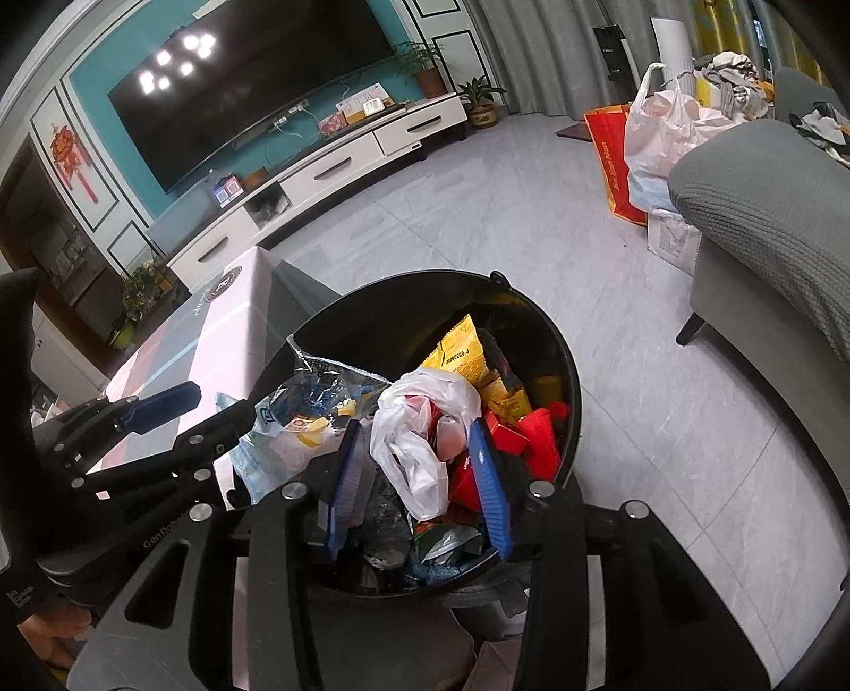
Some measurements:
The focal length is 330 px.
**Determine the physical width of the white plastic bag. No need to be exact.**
about 0.05 meters

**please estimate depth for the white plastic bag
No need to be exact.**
about 0.18 meters

